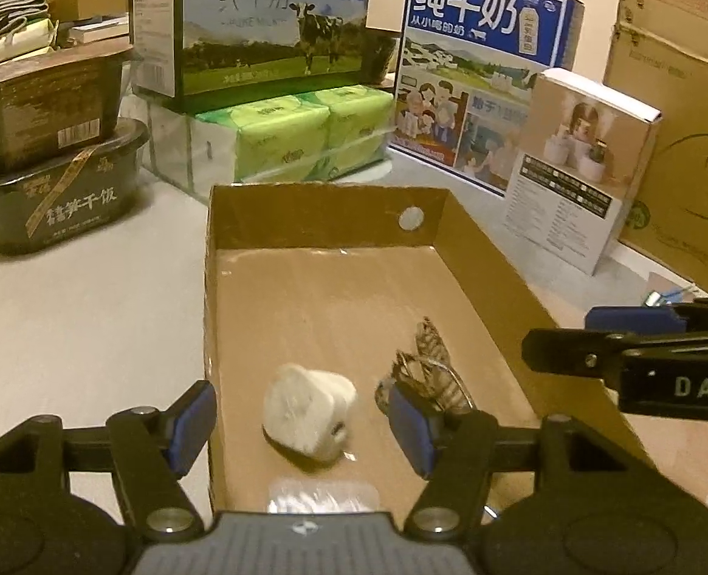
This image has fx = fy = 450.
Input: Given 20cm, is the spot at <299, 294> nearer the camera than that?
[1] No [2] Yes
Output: [1]
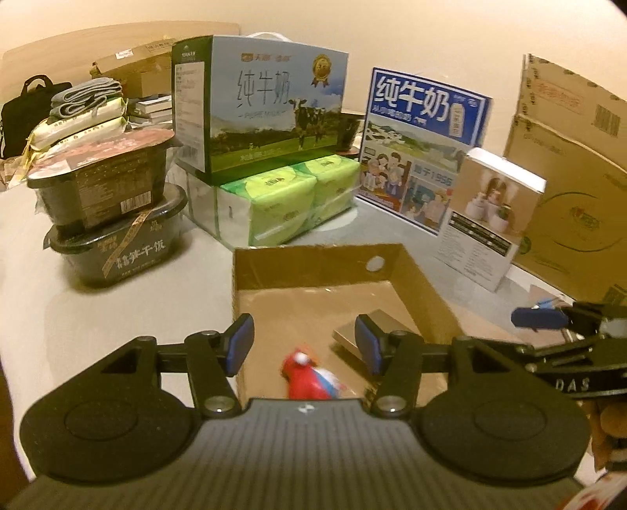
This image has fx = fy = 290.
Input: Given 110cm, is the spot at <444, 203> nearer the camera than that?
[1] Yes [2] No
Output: [1]
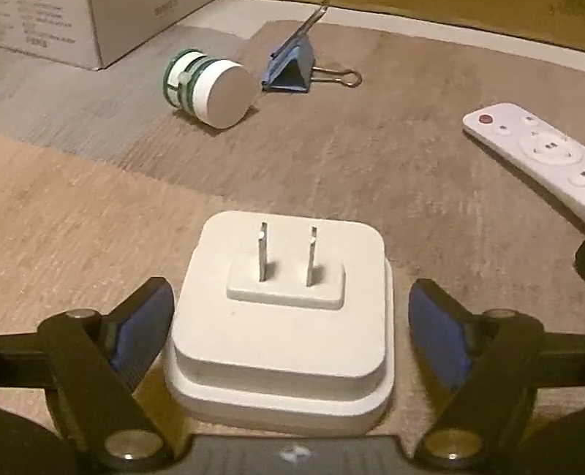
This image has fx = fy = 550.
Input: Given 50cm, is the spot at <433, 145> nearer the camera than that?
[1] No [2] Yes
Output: [2]
